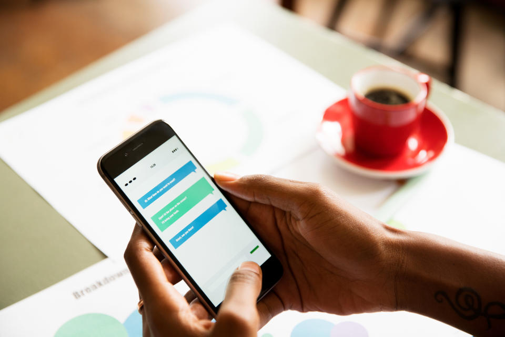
the smartphone real width - 5.7 centimeters
larger physical object the smartphone or the red saucer - the smartphone
the red saucer near (382, 166) to the red coffee cup near (382, 116) straight line - 4.3 centimeters
grip width for the red coffee cup - 7.0 centimeters
farther item, the smartphone vs the red saucer - the red saucer
the red coffee cup distance to camera - 52.0 centimeters
